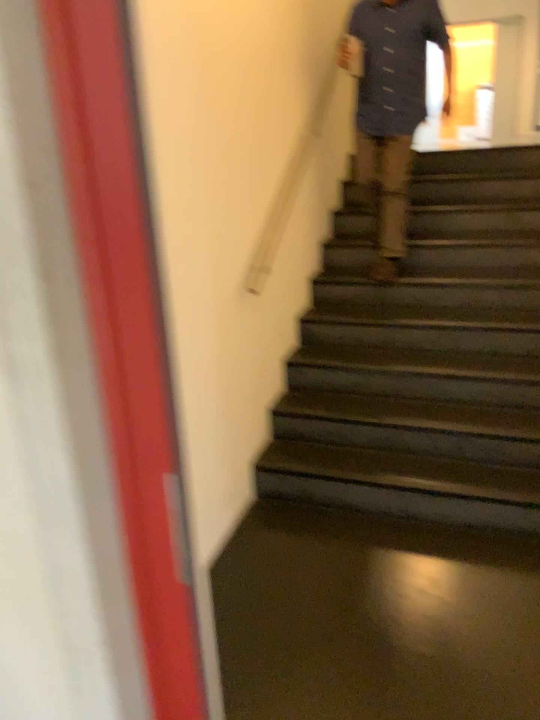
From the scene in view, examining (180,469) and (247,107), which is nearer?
(180,469)

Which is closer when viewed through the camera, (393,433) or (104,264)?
(104,264)

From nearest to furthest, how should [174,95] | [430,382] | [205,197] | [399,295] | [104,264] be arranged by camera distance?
[104,264] < [174,95] < [205,197] < [430,382] < [399,295]

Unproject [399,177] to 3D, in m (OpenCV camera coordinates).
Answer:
(0.72, -0.96, 3.27)

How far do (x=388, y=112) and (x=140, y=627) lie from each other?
294 centimetres

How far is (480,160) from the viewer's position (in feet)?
13.0

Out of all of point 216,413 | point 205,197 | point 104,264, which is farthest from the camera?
point 216,413

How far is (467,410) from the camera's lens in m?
2.84

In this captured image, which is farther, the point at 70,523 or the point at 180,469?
the point at 180,469

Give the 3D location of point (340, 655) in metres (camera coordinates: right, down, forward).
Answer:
(0.23, 0.99, 1.94)

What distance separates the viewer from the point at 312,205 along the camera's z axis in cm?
344

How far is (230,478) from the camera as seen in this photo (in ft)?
8.28

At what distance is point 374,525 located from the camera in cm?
260

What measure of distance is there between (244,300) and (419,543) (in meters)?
1.25

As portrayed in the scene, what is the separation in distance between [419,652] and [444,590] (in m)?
0.32

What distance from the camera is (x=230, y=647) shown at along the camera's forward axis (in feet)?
6.57

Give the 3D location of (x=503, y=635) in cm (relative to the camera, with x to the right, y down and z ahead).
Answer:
(78, 94, 198)

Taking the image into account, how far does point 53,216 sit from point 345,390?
2.47m

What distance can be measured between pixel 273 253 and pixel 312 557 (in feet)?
4.56

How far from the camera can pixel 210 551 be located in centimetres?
222

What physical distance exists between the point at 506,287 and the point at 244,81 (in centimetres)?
181

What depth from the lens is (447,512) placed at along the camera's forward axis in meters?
2.55

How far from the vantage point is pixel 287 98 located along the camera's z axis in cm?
290
